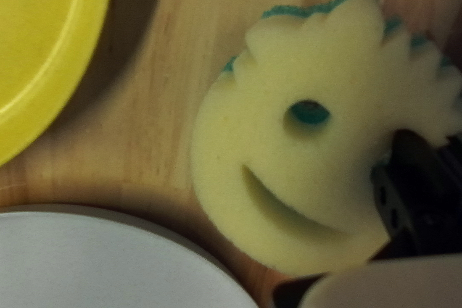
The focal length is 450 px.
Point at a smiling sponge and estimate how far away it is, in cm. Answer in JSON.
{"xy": [334, 80], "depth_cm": 13.9}
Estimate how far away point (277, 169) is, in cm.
15.3
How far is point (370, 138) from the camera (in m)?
0.146
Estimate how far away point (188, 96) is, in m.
0.211
